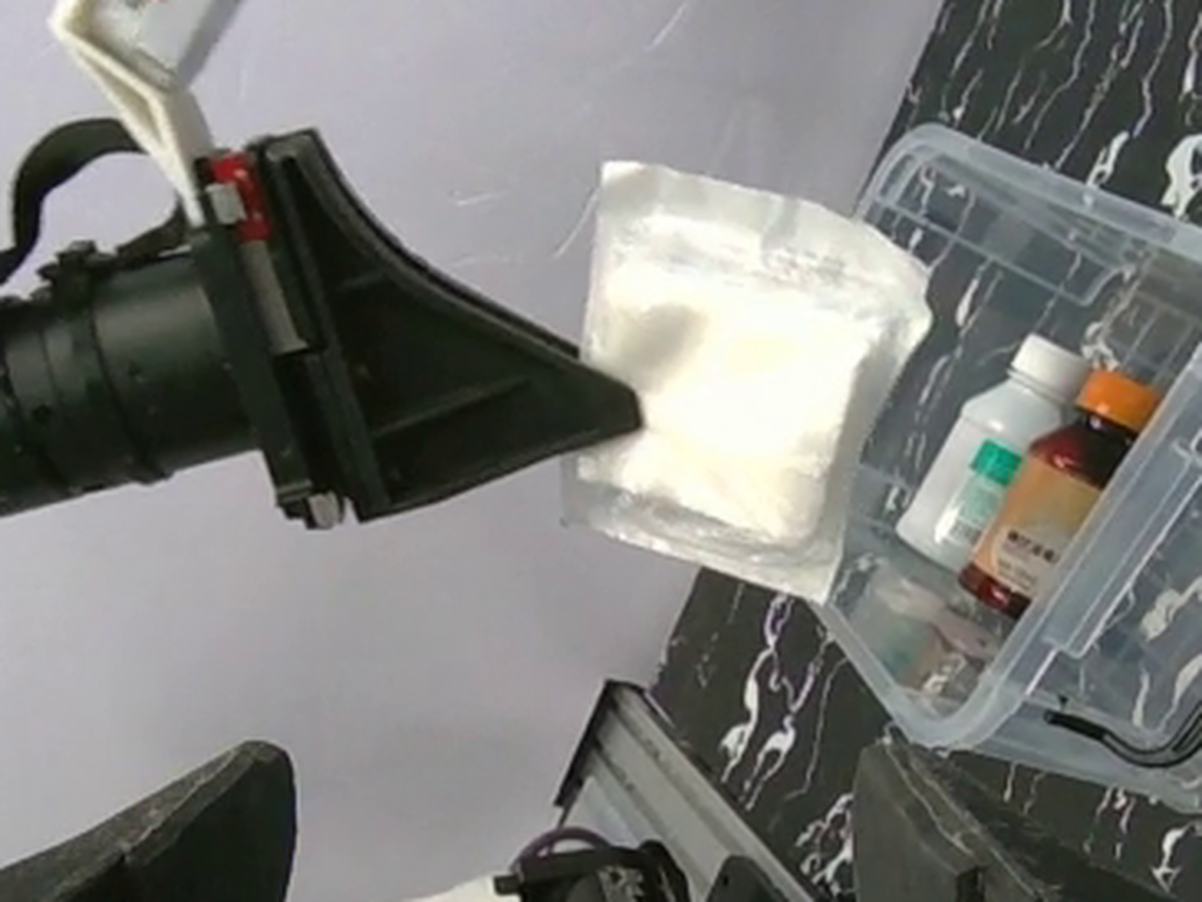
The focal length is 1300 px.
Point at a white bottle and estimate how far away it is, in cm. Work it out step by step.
Pixel: (956, 502)
Endpoints: (920, 548), (1062, 346)
Span in the image = √((1062 − 920)² + (548 − 346)²) = 247 px
Physical span ≈ 9.8 cm
Depth = focal length × physical span / span in the image = 1300 × 9.8 / 247 = 51.6 cm
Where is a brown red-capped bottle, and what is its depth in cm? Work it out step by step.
Pixel: (1068, 469)
Endpoints: (986, 604), (1125, 376)
Span in the image = √((1125 − 986)² + (604 − 376)²) = 267 px
Physical span ≈ 9.9 cm
Depth = focal length × physical span / span in the image = 1300 × 9.9 / 267 = 48.2 cm
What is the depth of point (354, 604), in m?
0.778
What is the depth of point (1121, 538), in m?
0.346
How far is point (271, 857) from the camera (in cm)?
13.8
